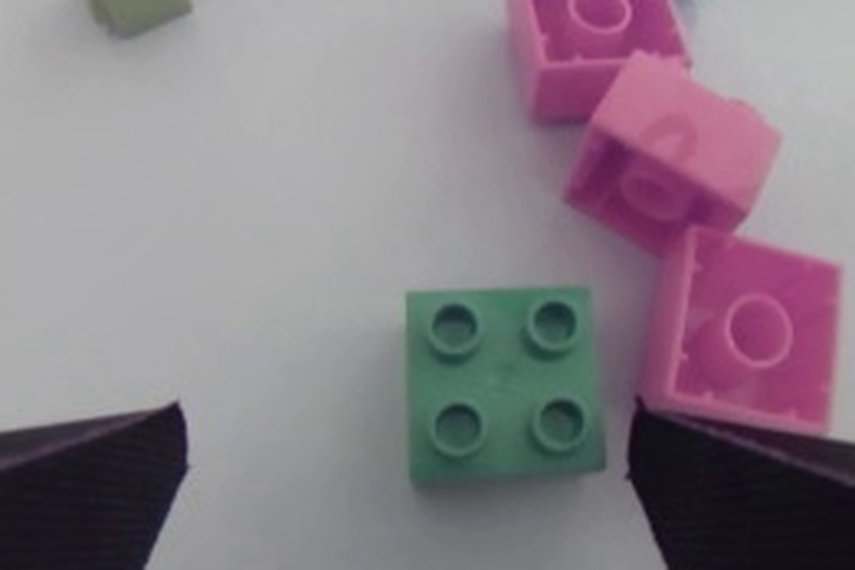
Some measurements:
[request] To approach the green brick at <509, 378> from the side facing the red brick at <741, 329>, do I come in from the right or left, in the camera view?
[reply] right
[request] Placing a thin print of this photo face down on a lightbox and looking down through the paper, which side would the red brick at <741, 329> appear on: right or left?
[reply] left
